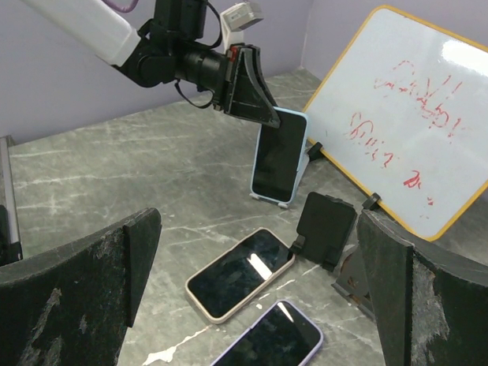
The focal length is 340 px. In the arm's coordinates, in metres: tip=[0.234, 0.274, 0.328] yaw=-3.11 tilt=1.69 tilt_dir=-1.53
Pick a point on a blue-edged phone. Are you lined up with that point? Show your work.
Blue-edged phone: at (281, 162)
Going straight down, the gripper lands: below the image
Gap right in the image ≈ 0.034 m
Gap up in the image ≈ 0.322 m
Image right, in the arm's axes = (cos(yaw), sin(yaw)) = (cos(-3.11), sin(-3.11)) = (-1.000, -0.032)
Image up, in the arm's axes = (-sin(yaw), cos(yaw)) = (0.032, -1.000)
Move = gap right * image right + gap up * image up = 0.034 * (-1.000, -0.032) + 0.322 * (0.032, -1.000) = (-0.024, -0.323) m
New position = tip + move = (0.234, 0.274) + (-0.024, -0.323) = (0.210, -0.049) m
Length of the move = sqrt((-0.024)^2 + (-0.323)^2) = 0.324 m
Lined up (within 0.02 m)? 0.324 >= 0.02, so no
